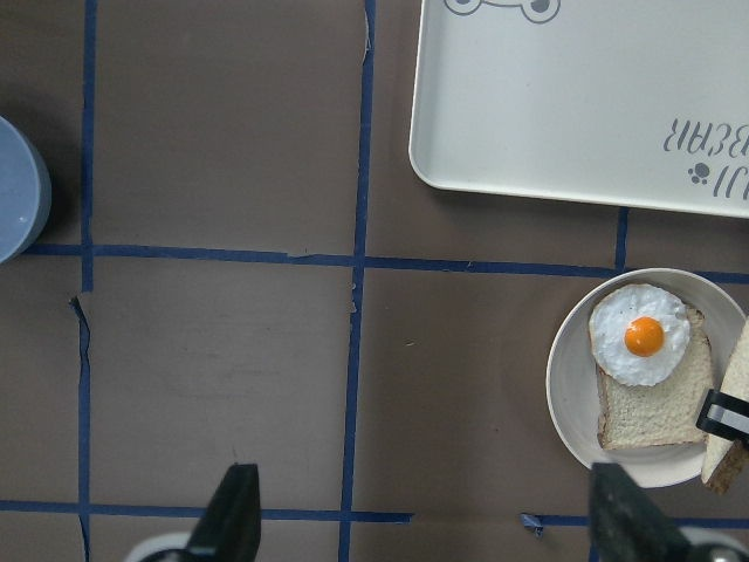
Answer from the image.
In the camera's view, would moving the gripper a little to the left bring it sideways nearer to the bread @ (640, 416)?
No
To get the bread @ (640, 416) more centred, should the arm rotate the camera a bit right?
Yes
